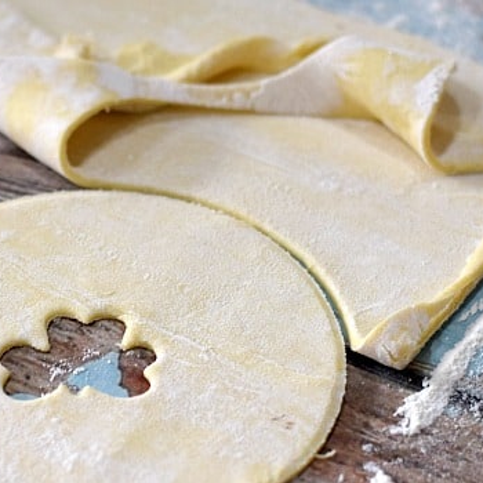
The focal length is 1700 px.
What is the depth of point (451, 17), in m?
0.550
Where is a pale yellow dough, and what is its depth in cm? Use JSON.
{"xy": [89, 439], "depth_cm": 41.0}
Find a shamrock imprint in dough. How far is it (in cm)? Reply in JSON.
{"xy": [75, 359], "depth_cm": 43.5}
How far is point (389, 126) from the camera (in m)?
0.491
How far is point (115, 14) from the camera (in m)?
0.546
